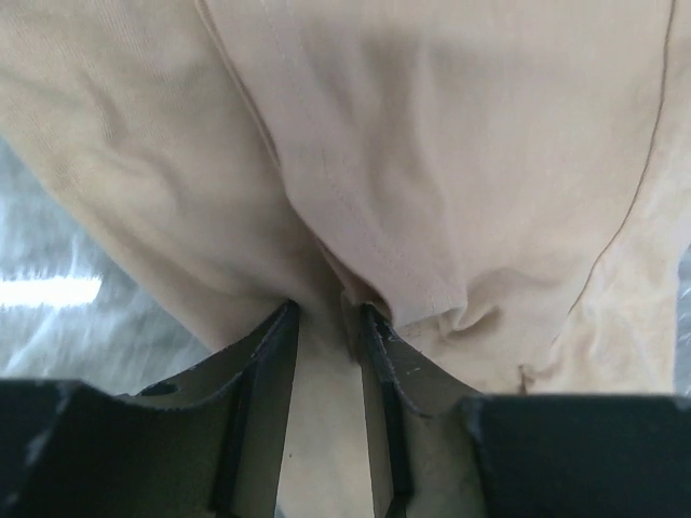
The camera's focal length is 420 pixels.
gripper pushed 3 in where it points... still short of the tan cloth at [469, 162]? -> No.
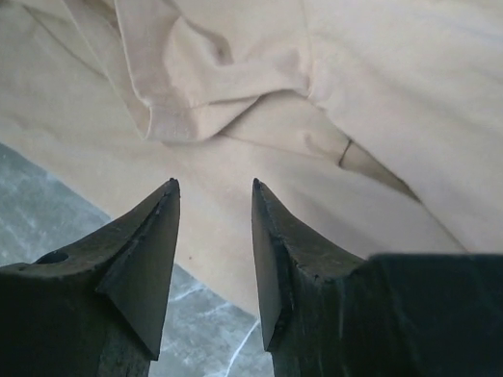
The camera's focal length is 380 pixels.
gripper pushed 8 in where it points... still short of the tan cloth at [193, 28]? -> No.
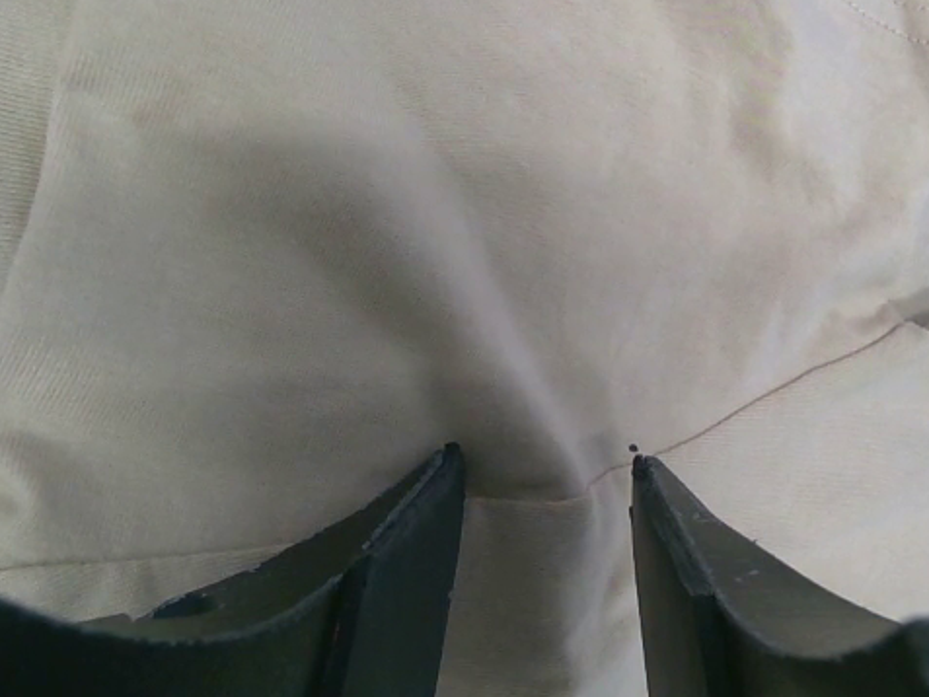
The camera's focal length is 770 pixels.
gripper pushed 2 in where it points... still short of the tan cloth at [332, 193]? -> No.
